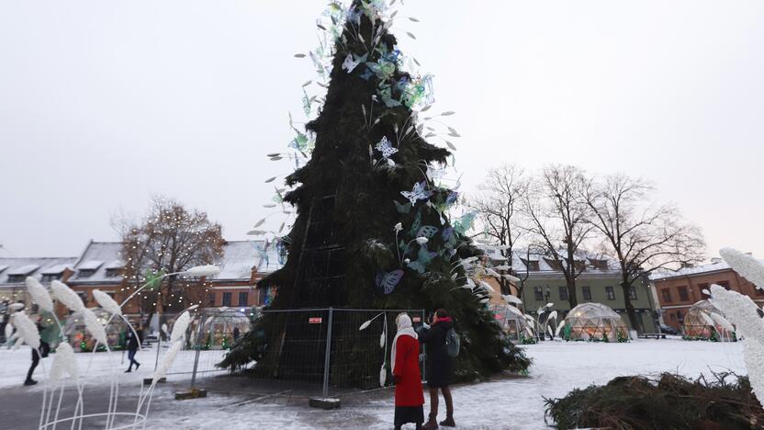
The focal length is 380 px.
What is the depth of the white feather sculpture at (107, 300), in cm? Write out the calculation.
Opposite edges: (94, 289), (120, 315)
True size ≈ 22.7 cm
Size in the image = √((120 − 94)² + (315 − 289)²) = 37 px
Depth = focal length × true size / size in the image = 380 × 22.7 / 37 = 233.1 cm
